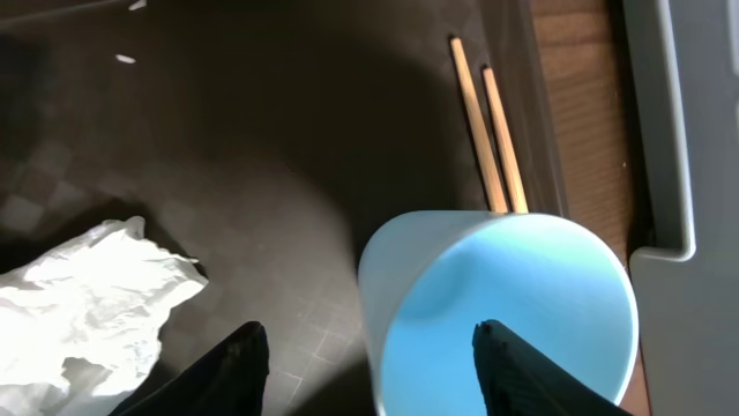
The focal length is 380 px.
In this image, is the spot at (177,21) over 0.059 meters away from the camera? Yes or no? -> Yes
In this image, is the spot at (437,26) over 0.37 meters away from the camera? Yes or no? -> No
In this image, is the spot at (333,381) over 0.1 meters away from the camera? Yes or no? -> Yes
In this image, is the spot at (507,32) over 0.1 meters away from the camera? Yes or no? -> Yes
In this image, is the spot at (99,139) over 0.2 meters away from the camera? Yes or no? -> No
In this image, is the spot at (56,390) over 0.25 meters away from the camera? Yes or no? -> No
